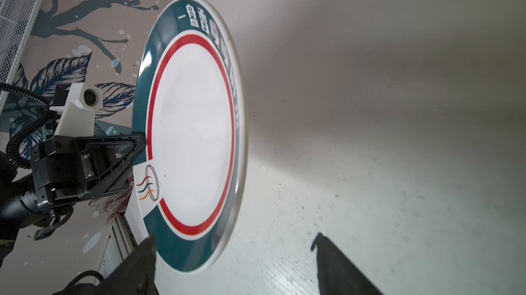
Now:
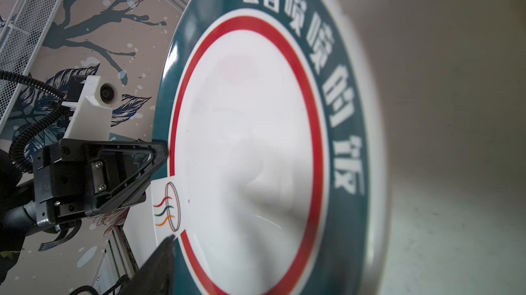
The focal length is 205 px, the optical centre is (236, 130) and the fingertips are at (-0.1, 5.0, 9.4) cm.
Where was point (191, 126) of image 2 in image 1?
[163, 119]
